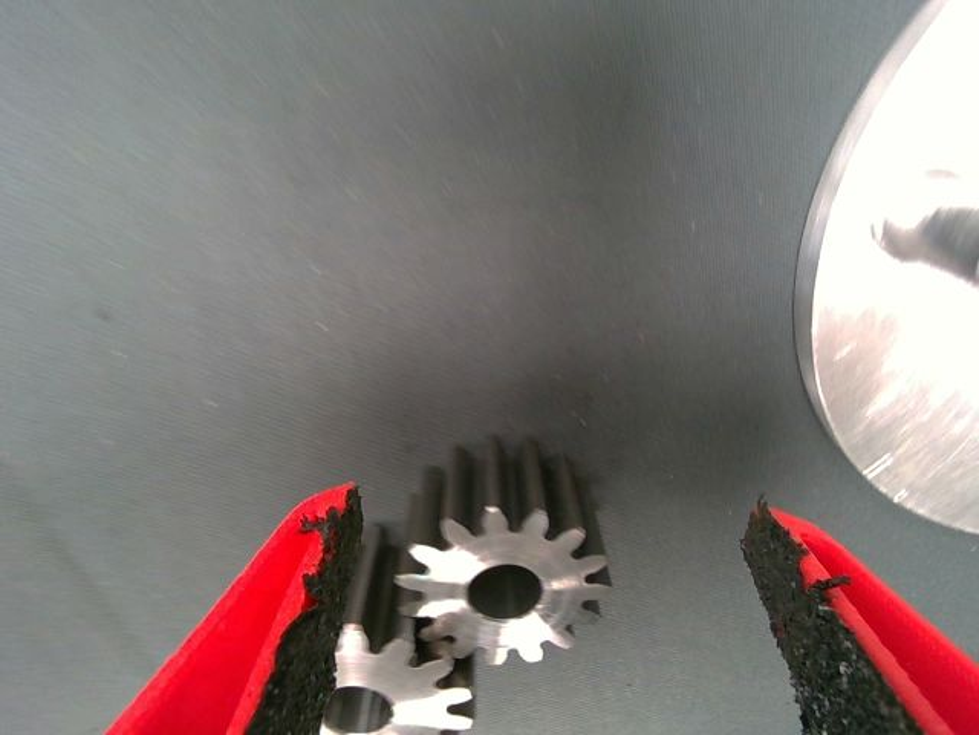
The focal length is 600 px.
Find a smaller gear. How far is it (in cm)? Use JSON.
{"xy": [505, 582], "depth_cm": 12.3}
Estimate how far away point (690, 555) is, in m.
0.151
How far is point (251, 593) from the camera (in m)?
0.072
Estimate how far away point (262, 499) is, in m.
0.137
